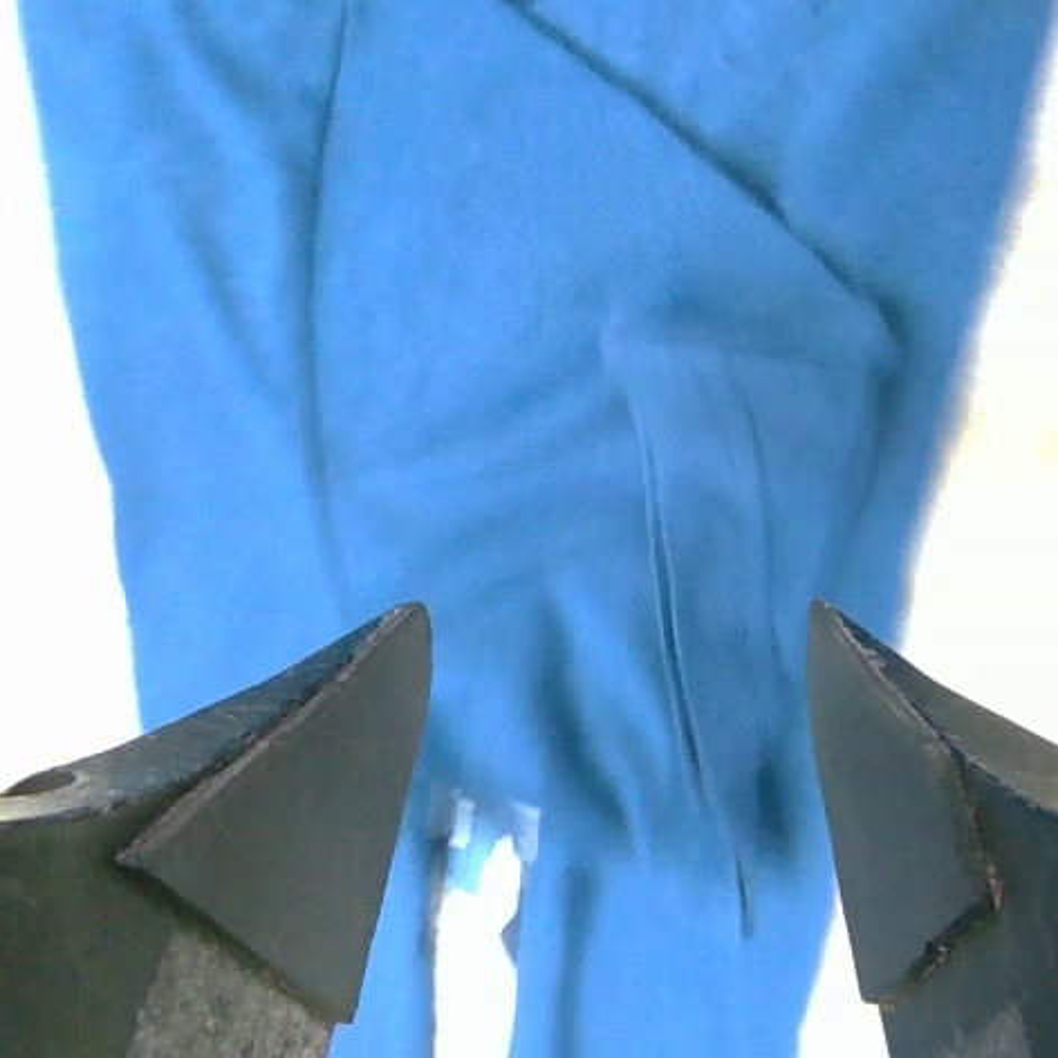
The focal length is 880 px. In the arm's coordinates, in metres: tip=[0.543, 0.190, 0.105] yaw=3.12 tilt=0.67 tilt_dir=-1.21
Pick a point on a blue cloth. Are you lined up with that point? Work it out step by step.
Blue cloth: pixel (525, 308)
Where the gripper would land if it went straight down: (714, 513)
Offset right in the picture ~ -0.048 m
Offset up in the picture ~ 0.050 m
Picture right, in the arm's axes = (cos(yaw), sin(yaw)) = (cos(3.12), sin(3.12)) = (-1.000, 0.022)
Picture up, in the arm's axes = (-sin(yaw), cos(yaw)) = (-0.022, -1.000)
Move = offset right * picture right + offset up * picture up = -0.048 * (-1.000, 0.022) + 0.050 * (-0.022, -1.000) = (0.047, -0.051) m
New position = tip + move = (0.543, 0.190) + (0.047, -0.051) = (0.590, 0.139) m
Length of the move = sqrt(0.047**2 + (-0.051)**2) = 0.069 m
Lined up (within 0.02 m)? 0.069 >= 0.02, so no
